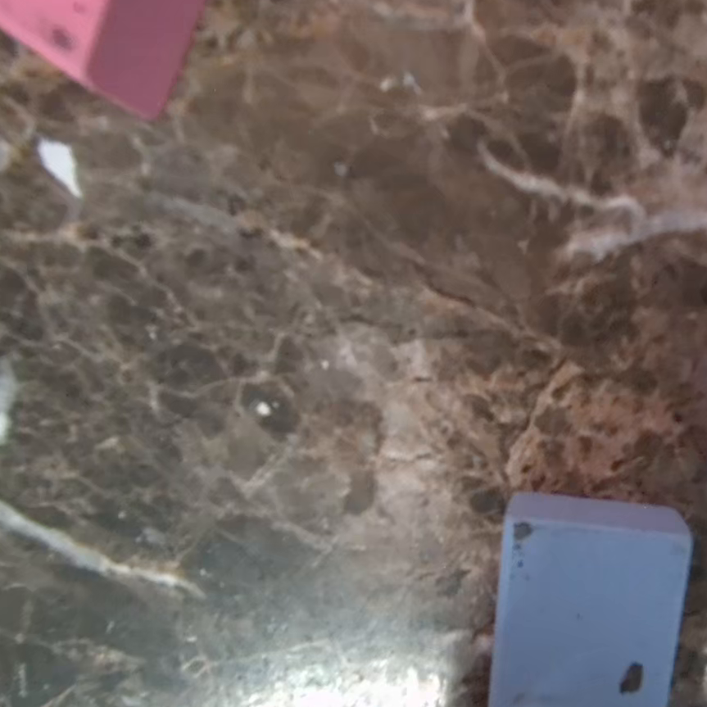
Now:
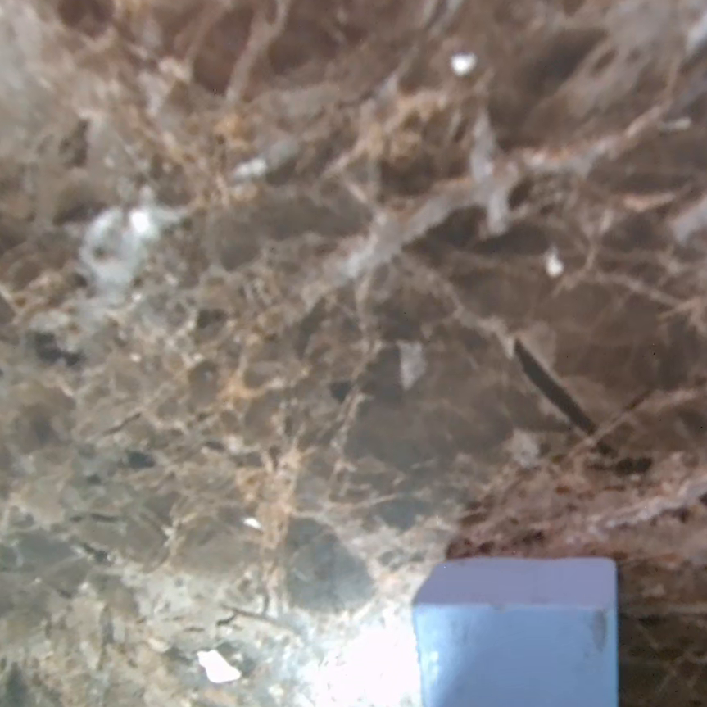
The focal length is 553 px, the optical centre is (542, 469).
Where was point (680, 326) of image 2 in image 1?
out of view
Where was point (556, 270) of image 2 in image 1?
out of view
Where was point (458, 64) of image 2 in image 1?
out of view
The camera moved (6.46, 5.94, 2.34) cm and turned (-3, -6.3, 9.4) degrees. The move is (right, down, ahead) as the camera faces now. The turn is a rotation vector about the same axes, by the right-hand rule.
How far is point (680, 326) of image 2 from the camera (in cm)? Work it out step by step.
In image 1: out of view, so can't triangulate
Depth: about 7.6 cm
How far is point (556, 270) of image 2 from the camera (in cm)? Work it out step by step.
In image 1: out of view, so can't triangulate
Depth: about 7.6 cm
